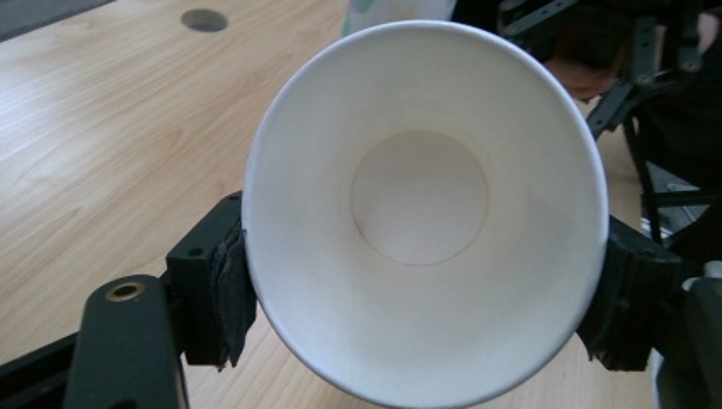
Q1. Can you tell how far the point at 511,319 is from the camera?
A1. 8.5 centimeters, roughly.

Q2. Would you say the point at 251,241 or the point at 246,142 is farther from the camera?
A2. The point at 246,142.

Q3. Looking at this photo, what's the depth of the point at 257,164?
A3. Maybe 8.3 centimeters.

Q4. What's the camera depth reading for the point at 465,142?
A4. The camera is 11.0 centimeters from the point at 465,142.

